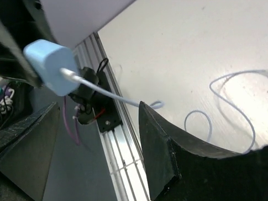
Q: How far does the arm still need to advance before the fingertips are even with the plug seen at column 50, row 66, in millimetres?
A: 41 mm
Q: Tell me whether the plug seen at column 50, row 66 is left or right of the end effector.
A: left
